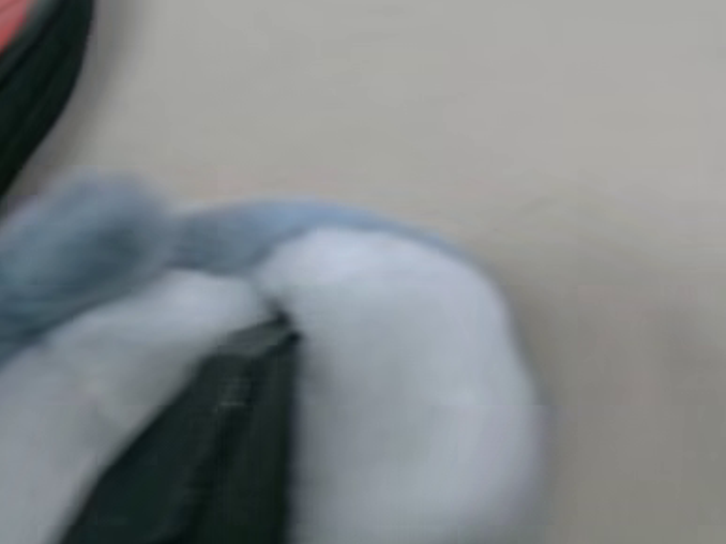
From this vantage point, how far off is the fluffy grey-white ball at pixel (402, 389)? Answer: 9.5 centimeters
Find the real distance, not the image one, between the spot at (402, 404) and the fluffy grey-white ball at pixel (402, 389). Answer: 0.2 centimeters
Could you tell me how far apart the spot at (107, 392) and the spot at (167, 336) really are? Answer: 0.9 centimeters
